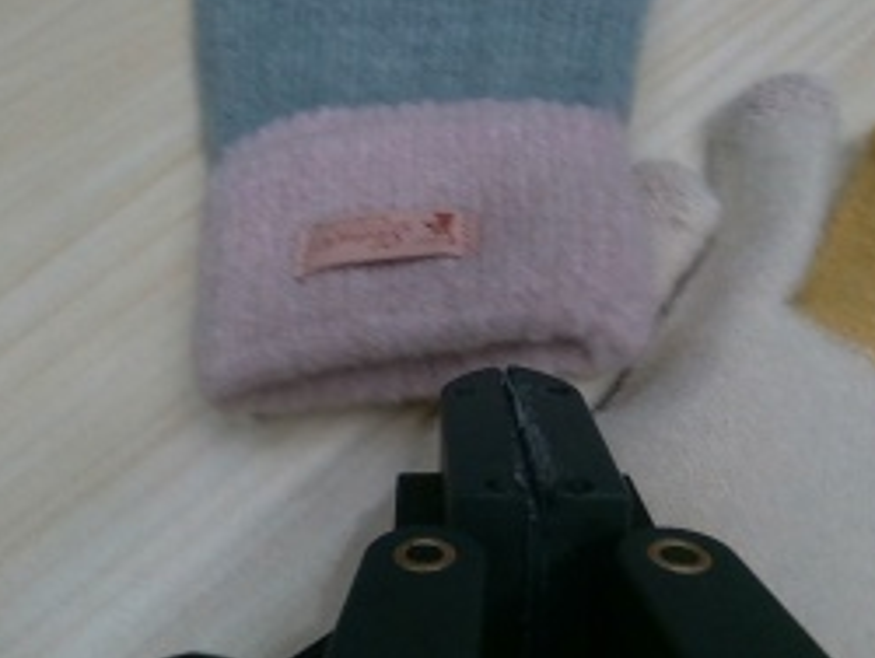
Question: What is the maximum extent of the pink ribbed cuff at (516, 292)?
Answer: ~0.079 m

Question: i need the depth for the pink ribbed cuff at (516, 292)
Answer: ~0.122 m

